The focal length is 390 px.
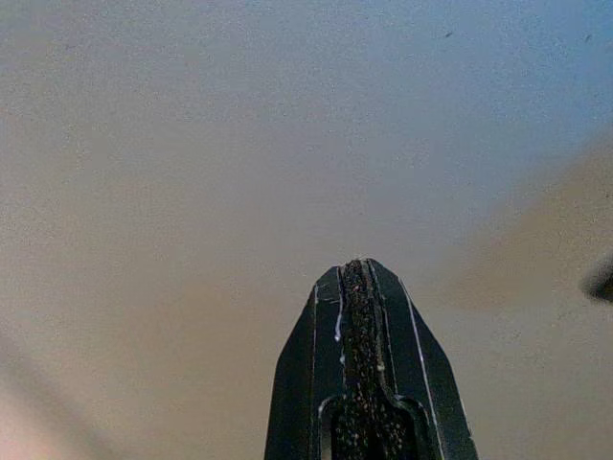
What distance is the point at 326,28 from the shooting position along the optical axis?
0.197 metres

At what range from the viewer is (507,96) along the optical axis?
0.632ft

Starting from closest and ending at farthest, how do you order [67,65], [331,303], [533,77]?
[331,303]
[533,77]
[67,65]

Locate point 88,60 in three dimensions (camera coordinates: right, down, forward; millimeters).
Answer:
(-135, -106, 241)

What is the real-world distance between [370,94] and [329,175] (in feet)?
0.189

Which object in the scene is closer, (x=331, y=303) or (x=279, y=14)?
(x=331, y=303)

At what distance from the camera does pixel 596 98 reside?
0.182 meters

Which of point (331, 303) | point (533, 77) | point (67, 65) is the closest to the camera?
point (331, 303)

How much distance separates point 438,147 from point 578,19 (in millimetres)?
81

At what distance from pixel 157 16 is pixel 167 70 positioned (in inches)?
1.13

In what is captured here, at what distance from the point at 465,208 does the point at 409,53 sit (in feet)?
0.319

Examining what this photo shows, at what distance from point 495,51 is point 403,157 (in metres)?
0.070

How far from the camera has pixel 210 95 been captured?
23.5 cm

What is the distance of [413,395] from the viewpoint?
0.065 meters

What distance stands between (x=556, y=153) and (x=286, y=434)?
0.208 meters

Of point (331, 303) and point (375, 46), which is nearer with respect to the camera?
point (331, 303)

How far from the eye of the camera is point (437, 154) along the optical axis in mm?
221

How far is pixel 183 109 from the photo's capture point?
24.6 cm

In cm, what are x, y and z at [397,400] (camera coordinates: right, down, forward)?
(1.5, 2.8, 6.4)

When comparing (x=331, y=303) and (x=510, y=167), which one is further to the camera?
(x=510, y=167)

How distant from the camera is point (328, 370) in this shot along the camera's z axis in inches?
2.74

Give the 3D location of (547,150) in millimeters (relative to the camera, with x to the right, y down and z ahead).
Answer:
(127, -43, 203)

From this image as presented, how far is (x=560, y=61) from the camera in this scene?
0.177 m
